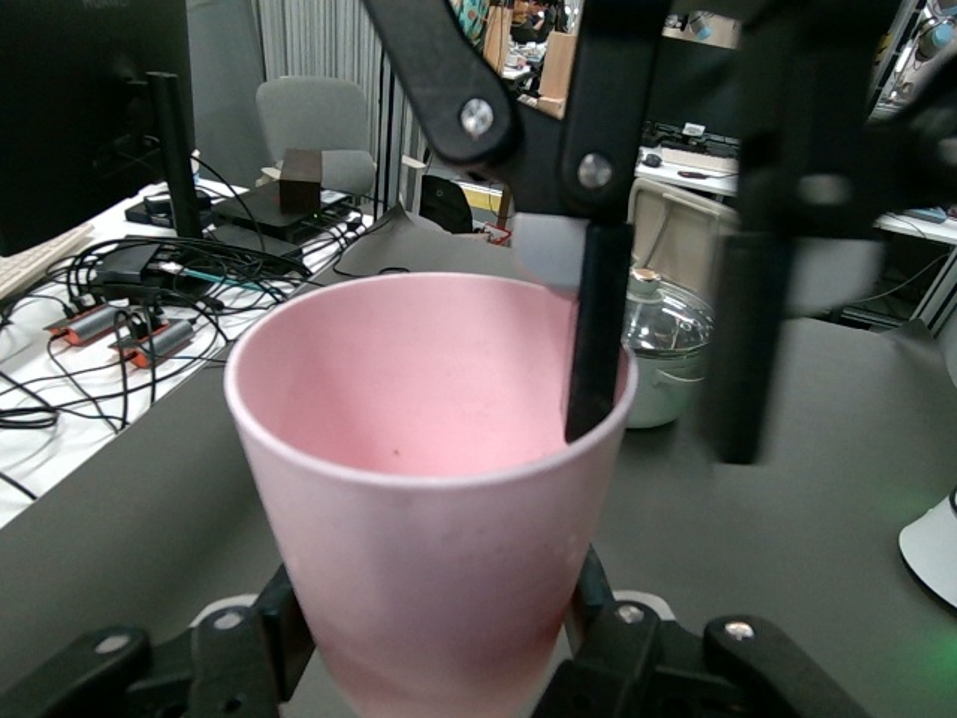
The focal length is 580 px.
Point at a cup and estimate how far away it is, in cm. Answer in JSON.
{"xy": [432, 494], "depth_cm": 7.8}
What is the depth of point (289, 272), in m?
1.03
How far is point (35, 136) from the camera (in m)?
0.70
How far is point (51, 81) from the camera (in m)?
0.70
